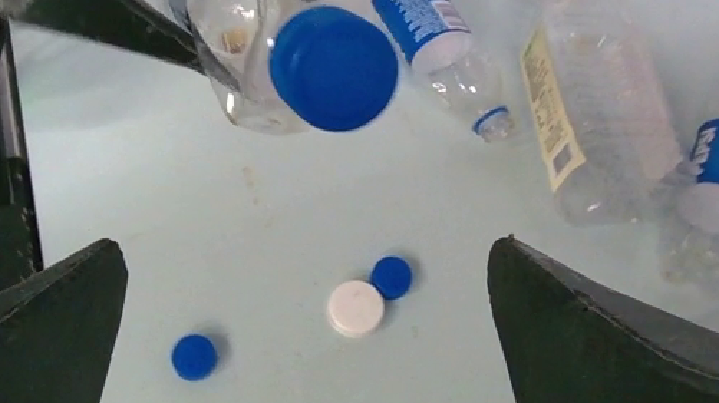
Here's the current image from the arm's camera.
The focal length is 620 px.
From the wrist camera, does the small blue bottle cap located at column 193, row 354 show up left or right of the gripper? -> Left, as far as I can tell.
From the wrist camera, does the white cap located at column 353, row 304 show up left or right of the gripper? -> Right, as far as I can tell.
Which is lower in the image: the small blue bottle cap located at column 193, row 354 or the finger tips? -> The small blue bottle cap located at column 193, row 354 is lower in the image.
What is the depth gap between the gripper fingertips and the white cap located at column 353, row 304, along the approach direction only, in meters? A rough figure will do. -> 0.13 meters or so.
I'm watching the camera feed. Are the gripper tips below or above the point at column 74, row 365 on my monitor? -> In the photo, the gripper tips are above the point at column 74, row 365.
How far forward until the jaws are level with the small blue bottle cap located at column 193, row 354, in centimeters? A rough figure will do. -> Roughly 9 centimeters ahead of the tips.
